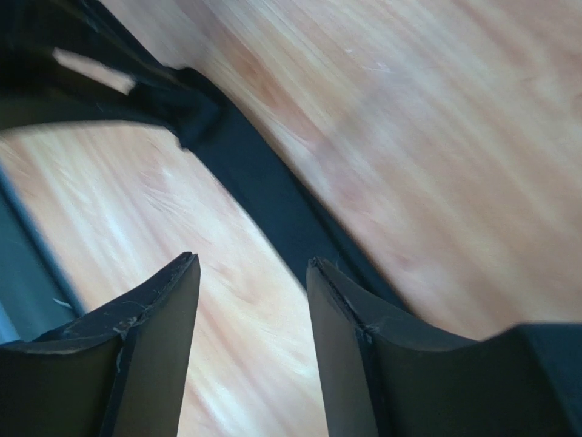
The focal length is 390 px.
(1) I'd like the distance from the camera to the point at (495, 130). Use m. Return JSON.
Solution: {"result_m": 0.176}
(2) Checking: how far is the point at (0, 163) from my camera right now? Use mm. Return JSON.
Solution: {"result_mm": 371}
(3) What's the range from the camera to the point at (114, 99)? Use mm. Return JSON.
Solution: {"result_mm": 210}
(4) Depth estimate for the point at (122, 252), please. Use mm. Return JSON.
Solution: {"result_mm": 304}
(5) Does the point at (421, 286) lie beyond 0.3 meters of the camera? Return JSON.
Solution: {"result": false}
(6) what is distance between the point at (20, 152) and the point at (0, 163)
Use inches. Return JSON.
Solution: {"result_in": 1.7}
